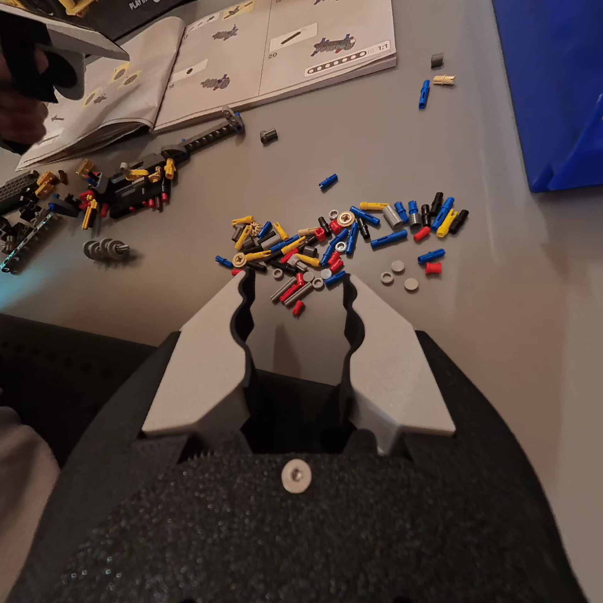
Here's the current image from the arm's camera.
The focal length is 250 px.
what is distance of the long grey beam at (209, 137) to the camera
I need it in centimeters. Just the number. 25.9
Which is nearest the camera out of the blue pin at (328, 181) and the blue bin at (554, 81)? blue bin
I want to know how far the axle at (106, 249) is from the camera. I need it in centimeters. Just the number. 23.6
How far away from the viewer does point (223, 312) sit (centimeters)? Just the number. 10.1
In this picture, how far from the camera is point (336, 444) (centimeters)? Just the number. 13.3
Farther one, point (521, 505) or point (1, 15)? point (1, 15)
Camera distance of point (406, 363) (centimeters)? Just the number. 7.9
